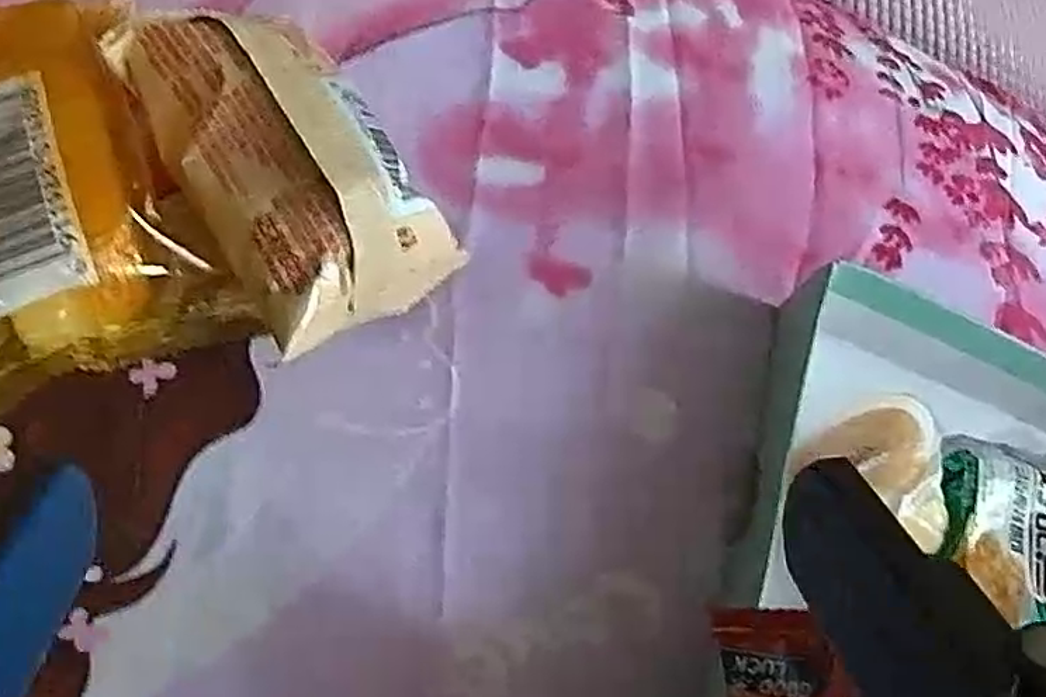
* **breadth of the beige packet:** 4 centimetres
